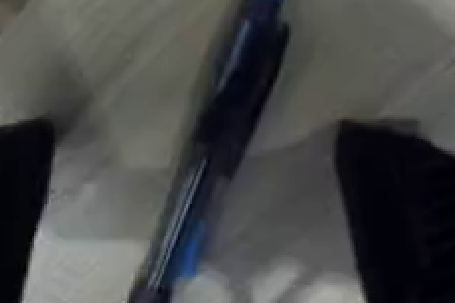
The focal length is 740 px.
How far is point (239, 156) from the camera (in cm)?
20.3
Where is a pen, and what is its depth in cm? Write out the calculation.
Position in the image: (217, 148)
Opposite edges: (181, 160), (232, 179)
Apparent size = √((232 − 181)² + (179 − 160)²) = 54 px
Physical size ≈ 1.5 cm
Distance from the camera = focal length × physical size ÷ apparent size = 740 × 1.5 ÷ 54 = 20.6 cm
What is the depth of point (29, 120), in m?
0.20
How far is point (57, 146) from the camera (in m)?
0.21
